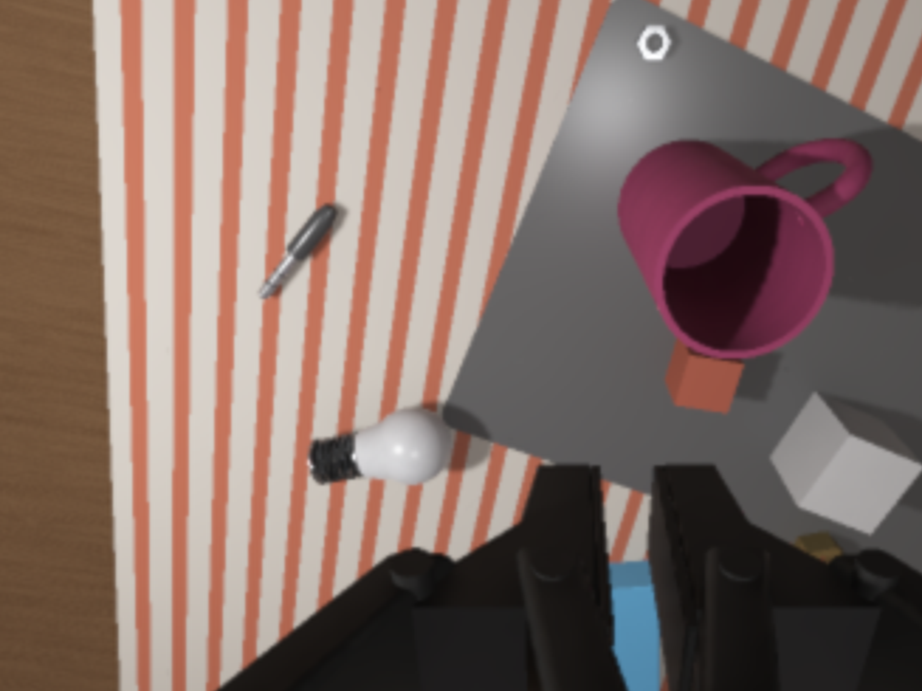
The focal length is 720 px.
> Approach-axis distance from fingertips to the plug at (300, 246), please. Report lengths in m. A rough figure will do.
0.26 m more.
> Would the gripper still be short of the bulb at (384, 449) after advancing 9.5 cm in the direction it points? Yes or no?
yes
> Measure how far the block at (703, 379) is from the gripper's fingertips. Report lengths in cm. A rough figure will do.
About 28 cm.
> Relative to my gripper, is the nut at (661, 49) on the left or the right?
Right, judging by the image.
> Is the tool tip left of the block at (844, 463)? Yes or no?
yes
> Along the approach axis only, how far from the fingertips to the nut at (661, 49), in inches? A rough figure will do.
11 in more.
